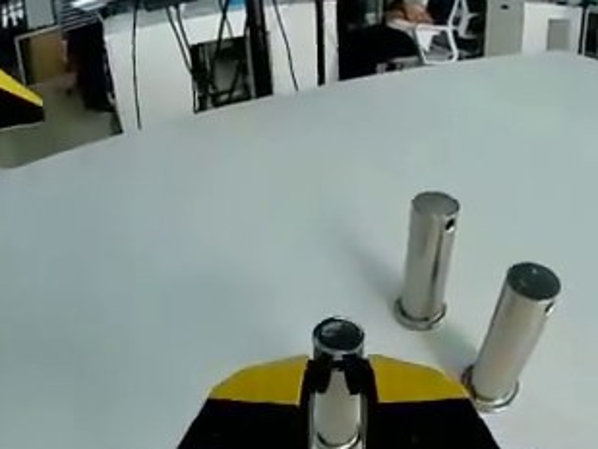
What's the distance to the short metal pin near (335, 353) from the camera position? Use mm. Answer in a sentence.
The camera sees the short metal pin near (335, 353) at a depth of 108mm.
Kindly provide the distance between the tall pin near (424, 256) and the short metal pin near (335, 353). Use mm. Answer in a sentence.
The straight-line distance between the tall pin near (424, 256) and the short metal pin near (335, 353) is 74mm.
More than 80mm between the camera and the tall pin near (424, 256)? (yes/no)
yes
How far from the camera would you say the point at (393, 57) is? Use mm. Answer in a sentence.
The point at (393, 57) lies at roughly 2122mm from the camera.
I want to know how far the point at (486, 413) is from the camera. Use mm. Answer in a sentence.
Relative to the camera, the point at (486, 413) sits at a depth of 142mm.
